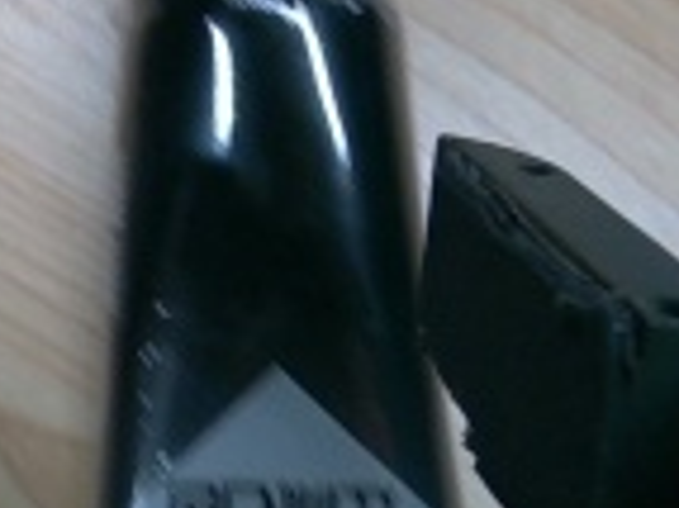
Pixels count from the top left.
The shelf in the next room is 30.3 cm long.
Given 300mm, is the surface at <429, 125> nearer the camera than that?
yep
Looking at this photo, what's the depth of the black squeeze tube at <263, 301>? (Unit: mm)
138mm
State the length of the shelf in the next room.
30.3 cm
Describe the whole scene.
A glossy black object with bright reflections and a grey triangular marking fills the left and centre of this blurry close-up. To its right is a dark, angular object with rough edges. Both are against a pale surface that looks like wood.
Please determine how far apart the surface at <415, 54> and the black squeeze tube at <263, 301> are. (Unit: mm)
58mm
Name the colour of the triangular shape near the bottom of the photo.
Grey
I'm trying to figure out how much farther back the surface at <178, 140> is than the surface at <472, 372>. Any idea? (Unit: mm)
41mm
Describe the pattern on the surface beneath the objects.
It has a streaky, wood-like grain running across it.
